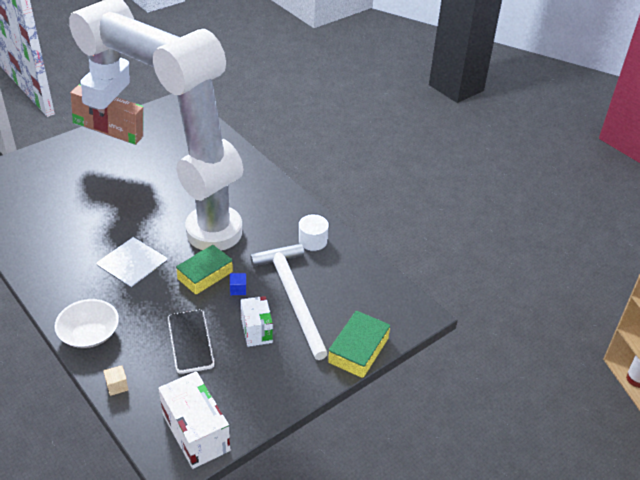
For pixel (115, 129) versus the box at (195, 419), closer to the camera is the box at (195, 419).
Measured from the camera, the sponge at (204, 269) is 1.7 m away.
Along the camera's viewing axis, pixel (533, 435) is 2.5 m out.
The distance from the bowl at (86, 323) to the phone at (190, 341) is 0.2 m.
